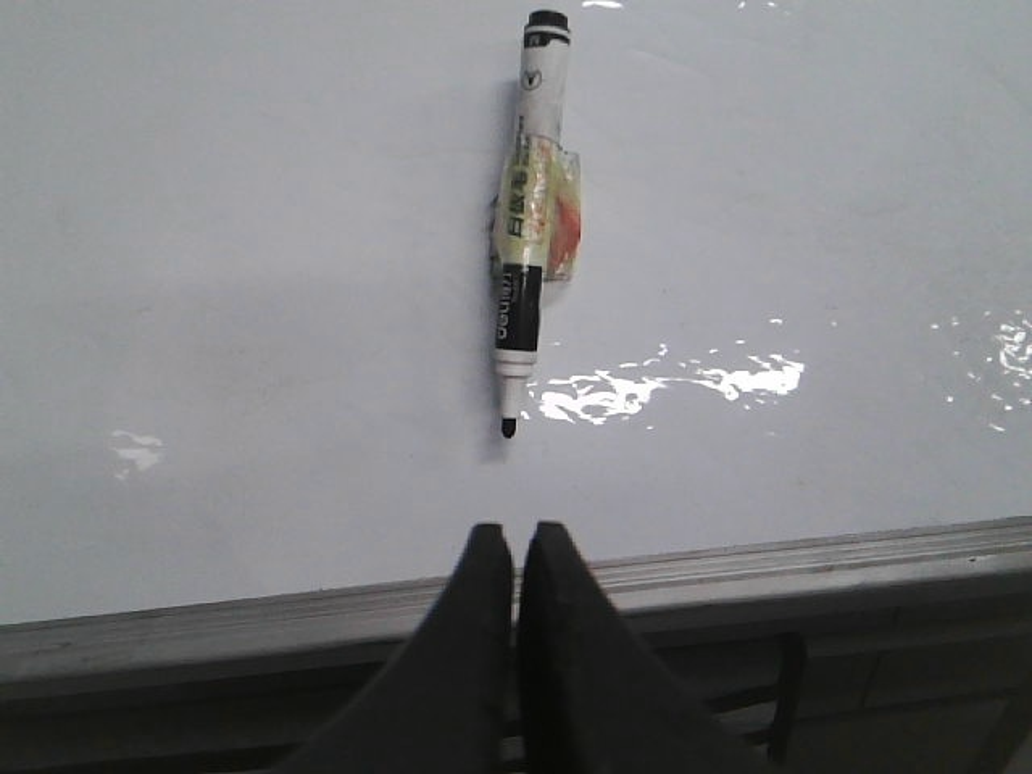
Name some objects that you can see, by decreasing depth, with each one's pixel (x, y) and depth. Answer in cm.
- small plastic candy wrapper: [537, 208]; 25.4 cm
- black and white marker: [524, 228]; 25.4 cm

